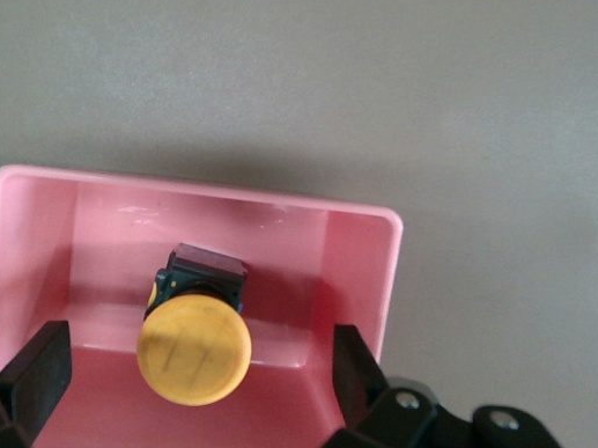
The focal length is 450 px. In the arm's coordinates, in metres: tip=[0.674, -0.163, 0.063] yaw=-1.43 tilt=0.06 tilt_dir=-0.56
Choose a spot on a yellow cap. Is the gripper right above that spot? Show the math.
Yellow cap: at (194, 354)
Where the gripper would land: (205, 335)
Error right in the picture: about -0.003 m
Error up in the picture: about -0.001 m
Picture right, in the arm's axes = (cos(yaw), sin(yaw)) = (cos(-1.43), sin(-1.43)) = (0.140, -0.990)
Picture up, in the arm's axes = (-sin(yaw), cos(yaw)) = (0.990, 0.140)
Move = error right * picture right + error up * picture up = -0.003 * (0.140, -0.990) + (-0.001) * (0.990, 0.140) = (-0.001, 0.003) m
New position = tip + move = (0.674, -0.163) + (-0.001, 0.003) = (0.673, -0.160) m
Length of the move = sqrt((-0.001)^2 + 0.003^2) = 0.003 m
Lined up (within 0.02 m)? 0.003 < 0.02, so yes
